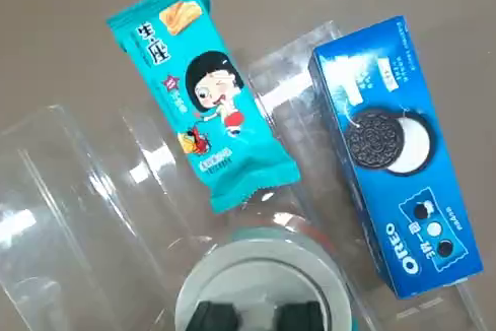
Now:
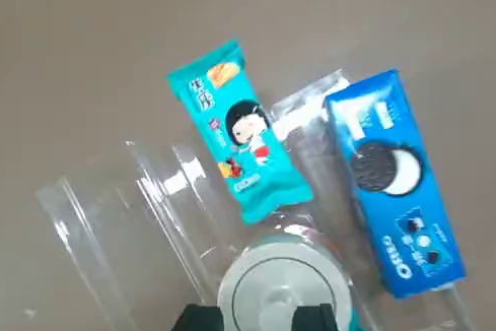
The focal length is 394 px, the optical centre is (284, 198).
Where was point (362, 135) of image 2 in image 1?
[360, 99]
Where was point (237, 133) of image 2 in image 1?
[201, 95]
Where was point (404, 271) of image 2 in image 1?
[410, 266]
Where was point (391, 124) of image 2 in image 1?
[395, 85]
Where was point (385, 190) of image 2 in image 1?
[388, 167]
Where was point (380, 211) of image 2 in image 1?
[382, 193]
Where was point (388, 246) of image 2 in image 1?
[392, 235]
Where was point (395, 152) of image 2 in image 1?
[400, 121]
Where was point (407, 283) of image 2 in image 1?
[413, 280]
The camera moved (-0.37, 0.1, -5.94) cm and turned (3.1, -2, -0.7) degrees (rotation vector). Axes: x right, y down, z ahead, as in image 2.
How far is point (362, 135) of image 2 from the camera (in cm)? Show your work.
Same point in image 1: (360, 99)
Lens distortion: small
Without the rotation = (360, 99) rotated by (-3.1, 2, 0.7) degrees = (374, 122)
Parallax in y = 122 - 135 = -13 px
Pixels from centre = 122 - 198 = -76 px
Depth = (focal length * move down - pixels from centre * move ahead) / parallax = (394 * 0.1 - (-76) * (-5.94)) / (-13) = (39.4 - 451.44) / (-13) = -412.04 / (-13) = 31.7 cm
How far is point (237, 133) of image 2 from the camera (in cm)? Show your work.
Same point in image 1: (201, 95)
Lens distortion: small
Without the rotation = (201, 95) rotated by (-3.1, 2, 0.7) degrees = (217, 117)
Parallax in x = 217 - 237 = -20 px
Pixels from centre = 217 - 284 = -67 px
Depth = (focal length * move right - pixels from centre * move ahead) / parallax = (394 * (-0.37) - (-67) * (-5.94)) / (-20) = (-145.78 - 397.98) / (-20) = -543.76 / (-20) = 27.2 cm
